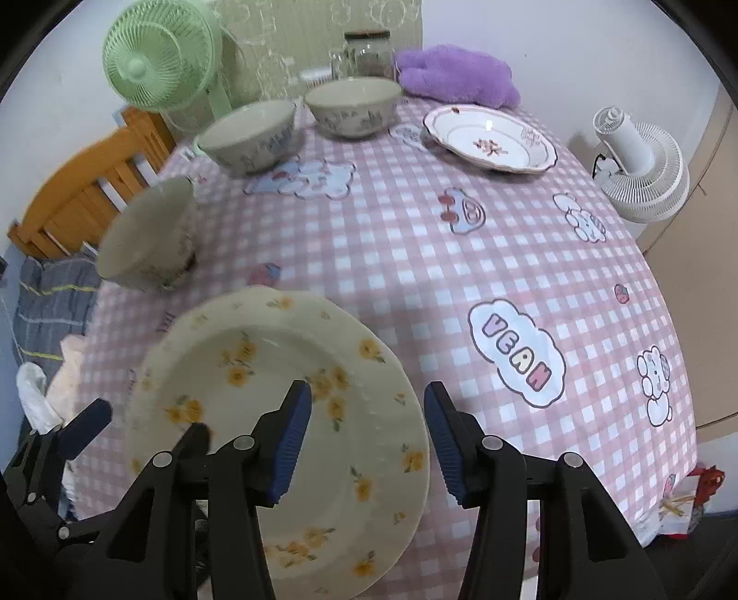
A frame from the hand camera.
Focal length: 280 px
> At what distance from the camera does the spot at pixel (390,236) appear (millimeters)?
Estimated at 247 mm.
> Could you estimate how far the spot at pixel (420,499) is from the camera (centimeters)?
About 11.9 cm.
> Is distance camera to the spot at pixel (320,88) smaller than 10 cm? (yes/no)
no
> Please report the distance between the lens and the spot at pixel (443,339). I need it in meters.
Somewhere near 0.201 m.
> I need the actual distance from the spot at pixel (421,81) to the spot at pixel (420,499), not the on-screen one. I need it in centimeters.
About 55.1 cm.
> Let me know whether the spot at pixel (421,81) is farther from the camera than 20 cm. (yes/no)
yes
